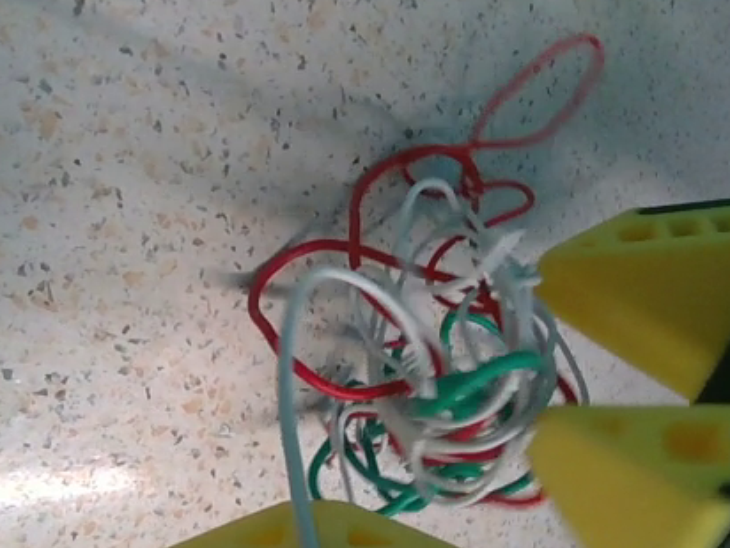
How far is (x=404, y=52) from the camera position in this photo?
20.2 centimetres

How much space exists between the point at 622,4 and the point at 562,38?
0.048m

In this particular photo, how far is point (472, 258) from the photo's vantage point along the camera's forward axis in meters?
0.237

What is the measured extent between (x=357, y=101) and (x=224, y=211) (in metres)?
0.052

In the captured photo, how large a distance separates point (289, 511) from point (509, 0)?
198 millimetres

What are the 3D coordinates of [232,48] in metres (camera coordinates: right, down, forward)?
(-0.031, -0.053, 0.160)

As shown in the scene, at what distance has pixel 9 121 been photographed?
127 mm

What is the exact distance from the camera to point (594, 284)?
0.194 m

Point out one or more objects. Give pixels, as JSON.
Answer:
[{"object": "whitish wire", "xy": [287, 394]}]

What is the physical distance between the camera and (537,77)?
0.253 meters

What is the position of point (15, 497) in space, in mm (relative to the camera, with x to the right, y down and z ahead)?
(-75, 48, 140)

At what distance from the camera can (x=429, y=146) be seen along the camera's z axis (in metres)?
0.217

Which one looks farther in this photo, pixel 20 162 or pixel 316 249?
pixel 316 249

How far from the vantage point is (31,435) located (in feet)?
0.461

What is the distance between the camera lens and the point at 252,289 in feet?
0.579

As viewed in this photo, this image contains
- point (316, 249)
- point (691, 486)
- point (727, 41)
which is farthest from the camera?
point (727, 41)

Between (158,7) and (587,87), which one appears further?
(587,87)

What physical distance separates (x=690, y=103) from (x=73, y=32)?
0.311m
